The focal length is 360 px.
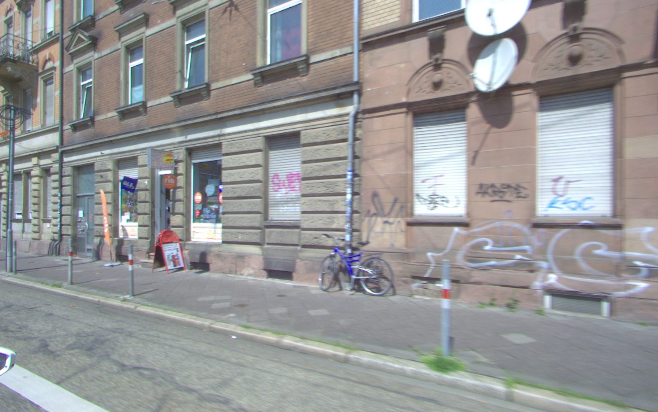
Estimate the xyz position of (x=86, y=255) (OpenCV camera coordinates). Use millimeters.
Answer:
(-9040, 1792, 13523)

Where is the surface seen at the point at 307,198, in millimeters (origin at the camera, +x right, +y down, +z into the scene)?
(-460, -156, 7978)

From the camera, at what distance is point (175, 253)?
32.5ft

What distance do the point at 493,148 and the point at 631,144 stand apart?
5.95 ft

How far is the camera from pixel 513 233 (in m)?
5.84

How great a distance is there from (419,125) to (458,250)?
2.43m

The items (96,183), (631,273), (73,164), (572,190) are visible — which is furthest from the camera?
(73,164)

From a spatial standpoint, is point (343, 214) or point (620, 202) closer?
point (620, 202)

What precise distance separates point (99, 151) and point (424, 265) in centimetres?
1205

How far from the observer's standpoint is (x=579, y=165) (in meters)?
5.63

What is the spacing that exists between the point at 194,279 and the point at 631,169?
862cm

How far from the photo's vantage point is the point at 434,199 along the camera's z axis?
22.3 ft

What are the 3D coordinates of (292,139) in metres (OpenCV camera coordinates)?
(-0.85, -1.52, 8.56)

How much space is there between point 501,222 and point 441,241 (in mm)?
1065

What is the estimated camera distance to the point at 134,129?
1175 centimetres

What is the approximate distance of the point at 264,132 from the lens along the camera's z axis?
874 cm

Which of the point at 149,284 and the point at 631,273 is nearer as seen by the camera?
the point at 631,273

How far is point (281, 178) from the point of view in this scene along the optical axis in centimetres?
868

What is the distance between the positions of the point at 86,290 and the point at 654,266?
9924 mm

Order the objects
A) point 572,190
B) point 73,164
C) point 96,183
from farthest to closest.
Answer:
point 73,164 > point 96,183 > point 572,190

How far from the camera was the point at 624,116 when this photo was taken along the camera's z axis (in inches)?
203

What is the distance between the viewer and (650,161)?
497 centimetres

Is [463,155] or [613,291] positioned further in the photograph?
[463,155]
